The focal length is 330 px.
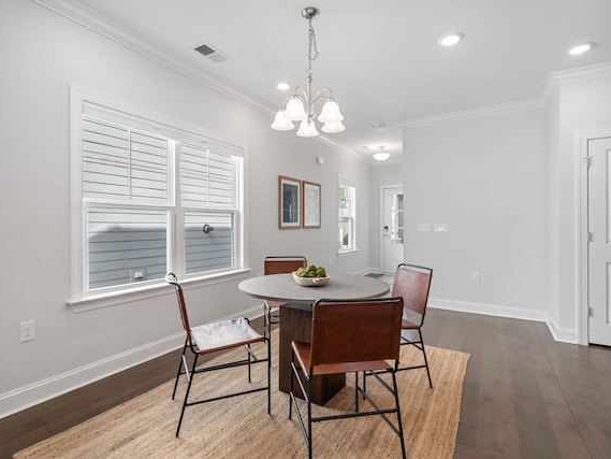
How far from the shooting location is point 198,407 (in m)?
2.08

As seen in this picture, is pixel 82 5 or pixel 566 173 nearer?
pixel 82 5

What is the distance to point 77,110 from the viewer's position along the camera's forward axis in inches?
90.1

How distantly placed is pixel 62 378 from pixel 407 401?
2354mm

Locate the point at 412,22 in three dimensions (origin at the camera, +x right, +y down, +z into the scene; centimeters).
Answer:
(80, -155, 249)

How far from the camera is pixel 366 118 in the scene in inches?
188

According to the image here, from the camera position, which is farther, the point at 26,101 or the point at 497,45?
the point at 497,45

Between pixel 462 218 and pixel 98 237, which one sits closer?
pixel 98 237

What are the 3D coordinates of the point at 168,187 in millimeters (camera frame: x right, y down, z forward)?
(-1275, -388, 3013)

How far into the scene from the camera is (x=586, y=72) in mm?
3290

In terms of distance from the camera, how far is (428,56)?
3.01 metres

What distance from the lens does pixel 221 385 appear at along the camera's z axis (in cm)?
237

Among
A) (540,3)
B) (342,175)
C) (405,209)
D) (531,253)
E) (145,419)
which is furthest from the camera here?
(342,175)

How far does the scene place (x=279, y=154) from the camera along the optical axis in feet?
14.8

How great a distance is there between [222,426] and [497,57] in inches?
145

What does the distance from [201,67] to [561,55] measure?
3.29 metres

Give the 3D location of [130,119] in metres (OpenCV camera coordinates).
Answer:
(-1.42, -0.89, 2.63)

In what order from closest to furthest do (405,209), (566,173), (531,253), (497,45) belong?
(497,45)
(566,173)
(531,253)
(405,209)

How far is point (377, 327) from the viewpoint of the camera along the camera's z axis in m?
1.55

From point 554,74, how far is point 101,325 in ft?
15.5

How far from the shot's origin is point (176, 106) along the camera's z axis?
9.95 ft

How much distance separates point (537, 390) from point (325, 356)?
1.87 metres

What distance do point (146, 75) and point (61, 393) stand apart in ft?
8.26
